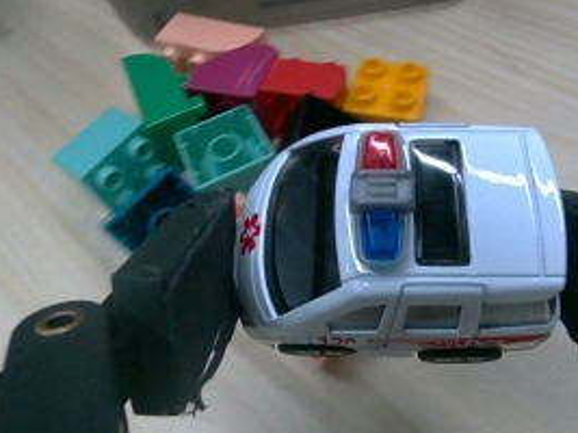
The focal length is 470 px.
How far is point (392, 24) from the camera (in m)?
0.252
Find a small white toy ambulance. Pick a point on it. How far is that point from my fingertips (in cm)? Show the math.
Where the fingertips would meet: at (384, 215), depth ≈ 11.2 cm
Small white toy ambulance: at (401, 245), depth ≈ 7.5 cm
Ahead = object depth - fingertip depth = 7.5 - 11.2 = -3.7 cm
Right of the fingertips ≈ 0.0 cm
Down from the fingertips ≈ 0.3 cm
Total distance = √(ahead² + right² + down²) = √((-3.7)² + 0.0² + 0.3²) = 3.7 cm
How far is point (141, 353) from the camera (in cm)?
6.6
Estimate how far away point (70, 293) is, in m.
0.180
